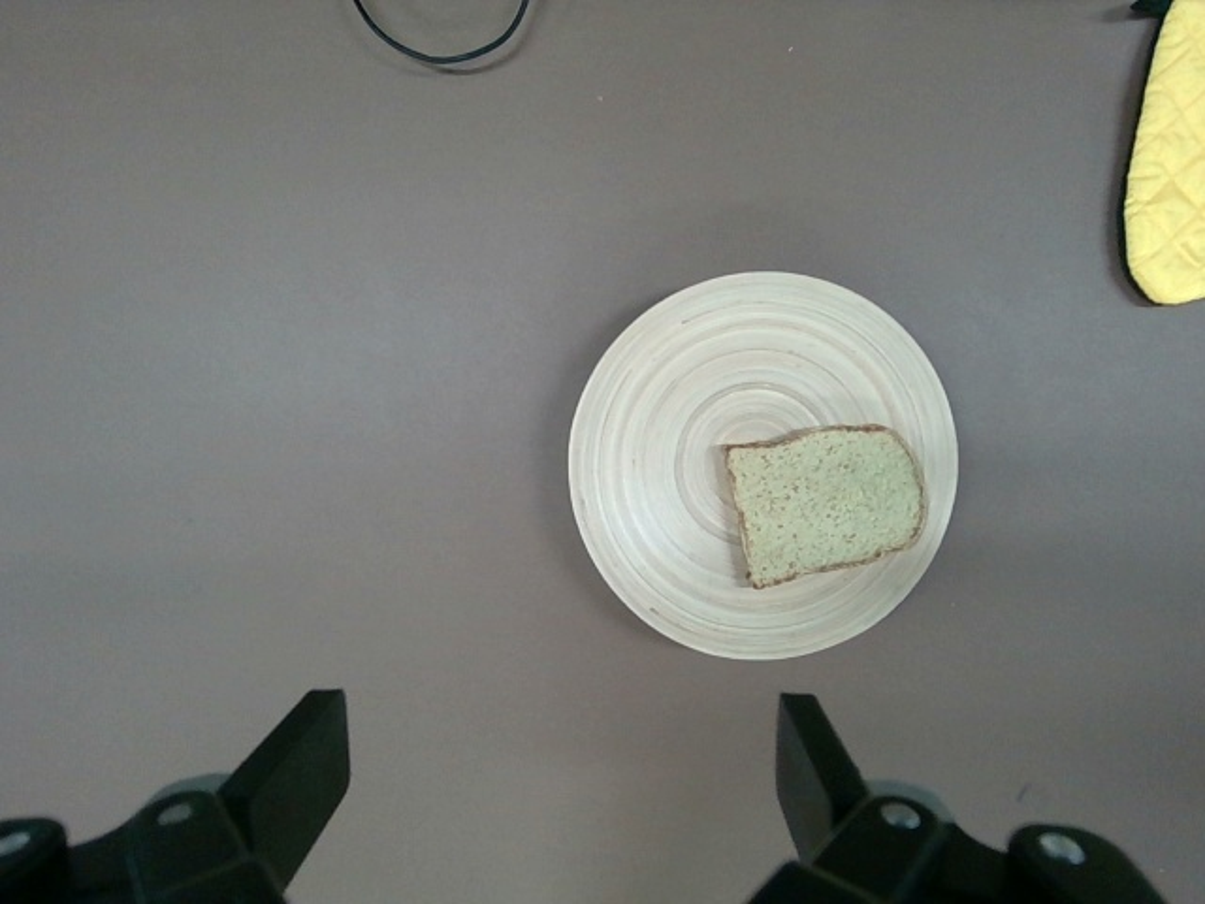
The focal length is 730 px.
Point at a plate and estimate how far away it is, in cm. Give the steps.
Pixel: (746, 356)
Endpoints: (569, 466), (957, 466)
Size in the image = 957 - 569 = 388 px
Actual size ~ 30.5 cm
Depth = focal length * actual size / size in the image = 730 * 30.5 / 388 = 57.4 cm
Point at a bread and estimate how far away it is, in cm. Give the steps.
Pixel: (831, 498)
Endpoints: (738, 518), (920, 481)
Size in the image = sqrt((920 - 738)**2 + (518 - 481)**2) = 186 px
Actual size ~ 14.3 cm
Depth = focal length * actual size / size in the image = 730 * 14.3 / 186 = 56.1 cm
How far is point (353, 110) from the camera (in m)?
0.584
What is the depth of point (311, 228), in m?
0.592
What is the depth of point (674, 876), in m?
0.634
